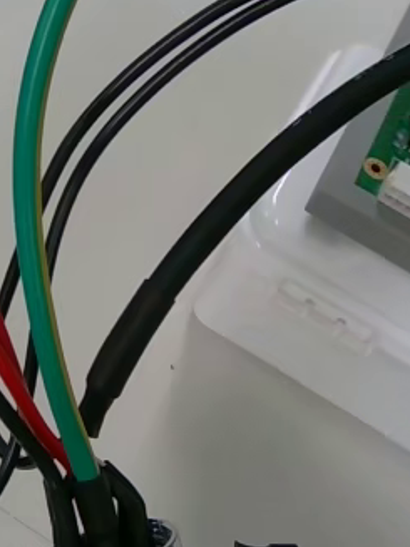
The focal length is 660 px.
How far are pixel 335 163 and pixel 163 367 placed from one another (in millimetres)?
146

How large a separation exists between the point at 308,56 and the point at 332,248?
26.2cm

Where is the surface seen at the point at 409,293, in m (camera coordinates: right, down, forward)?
(0.079, 0.008, 0.266)

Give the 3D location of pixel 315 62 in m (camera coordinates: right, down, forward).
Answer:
(0.079, -0.152, 0.483)

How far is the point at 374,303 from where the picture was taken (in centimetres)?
27.5

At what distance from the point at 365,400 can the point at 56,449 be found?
10.44 inches

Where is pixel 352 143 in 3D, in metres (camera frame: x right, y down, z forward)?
(0.056, -0.050, 0.258)

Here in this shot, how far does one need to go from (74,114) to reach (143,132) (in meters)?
0.044

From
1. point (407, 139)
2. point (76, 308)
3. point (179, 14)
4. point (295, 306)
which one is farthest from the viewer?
point (179, 14)

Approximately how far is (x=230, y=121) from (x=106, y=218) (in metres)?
0.116

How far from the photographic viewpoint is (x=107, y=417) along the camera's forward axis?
0.320 metres

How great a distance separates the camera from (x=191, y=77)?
44.3cm

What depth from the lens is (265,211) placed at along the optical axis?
0.281 m

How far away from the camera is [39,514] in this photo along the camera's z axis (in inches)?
11.56

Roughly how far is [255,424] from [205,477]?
4.0cm

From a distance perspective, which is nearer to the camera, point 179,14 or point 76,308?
point 76,308

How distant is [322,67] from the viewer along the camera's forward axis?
483mm

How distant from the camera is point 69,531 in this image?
0.090 metres

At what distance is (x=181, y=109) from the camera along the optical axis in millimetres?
427

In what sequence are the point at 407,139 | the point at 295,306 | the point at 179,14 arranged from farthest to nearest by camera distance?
the point at 179,14, the point at 295,306, the point at 407,139

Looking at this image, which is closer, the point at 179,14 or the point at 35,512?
the point at 35,512

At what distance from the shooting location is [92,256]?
0.361 meters

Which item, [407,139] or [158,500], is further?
[158,500]
